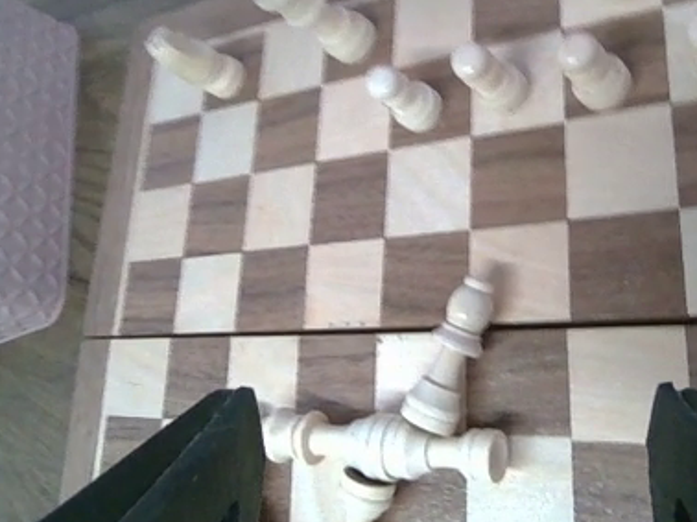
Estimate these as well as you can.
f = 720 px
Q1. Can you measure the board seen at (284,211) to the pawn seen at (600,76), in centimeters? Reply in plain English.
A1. A string stretched from the board seen at (284,211) to the pawn seen at (600,76) would measure 12.2 centimetres.

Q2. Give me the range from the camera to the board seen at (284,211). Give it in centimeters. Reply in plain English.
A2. The distance between the lens and the board seen at (284,211) is 25.5 centimetres.

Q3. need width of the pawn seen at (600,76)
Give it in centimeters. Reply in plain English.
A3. The width of the pawn seen at (600,76) is 1.4 centimetres.

